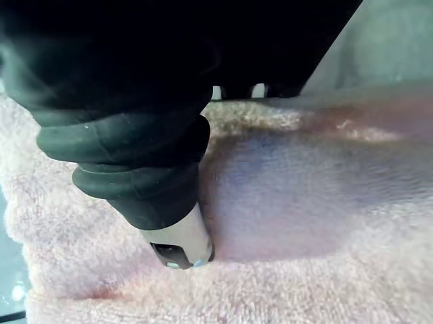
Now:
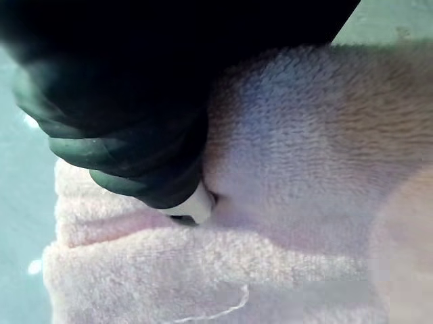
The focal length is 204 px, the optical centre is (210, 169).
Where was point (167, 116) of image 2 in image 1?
on the gripper
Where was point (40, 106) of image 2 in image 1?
on the gripper
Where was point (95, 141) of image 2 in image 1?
on the gripper
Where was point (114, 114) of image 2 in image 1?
on the gripper
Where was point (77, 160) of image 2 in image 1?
on the gripper
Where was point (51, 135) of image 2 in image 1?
on the gripper
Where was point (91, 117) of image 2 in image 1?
on the gripper
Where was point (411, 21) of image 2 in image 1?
out of view
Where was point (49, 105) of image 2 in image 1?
on the gripper
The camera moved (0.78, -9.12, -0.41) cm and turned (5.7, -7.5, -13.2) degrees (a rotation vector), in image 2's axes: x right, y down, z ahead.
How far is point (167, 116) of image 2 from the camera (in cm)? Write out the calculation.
Match in image 1: it moves with the camera, so can't triangulate
Depth ≈ 5.2 cm
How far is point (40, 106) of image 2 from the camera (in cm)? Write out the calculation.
Match in image 1: it moves with the camera, so can't triangulate
Depth ≈ 4.6 cm
